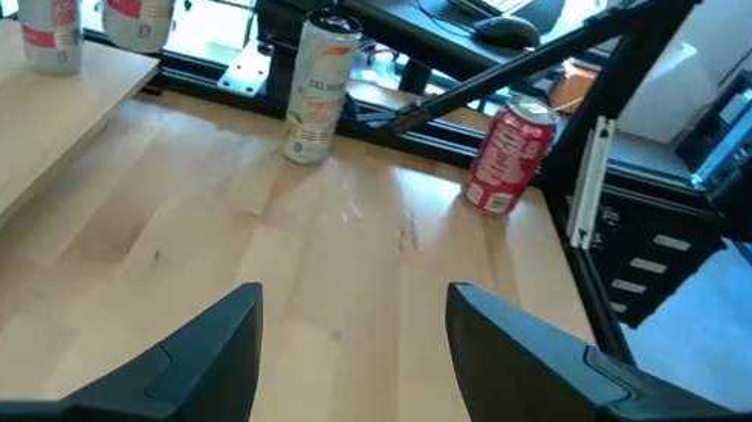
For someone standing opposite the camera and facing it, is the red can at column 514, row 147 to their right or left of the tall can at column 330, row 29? Left.
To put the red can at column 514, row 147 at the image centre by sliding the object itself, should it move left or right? Left.
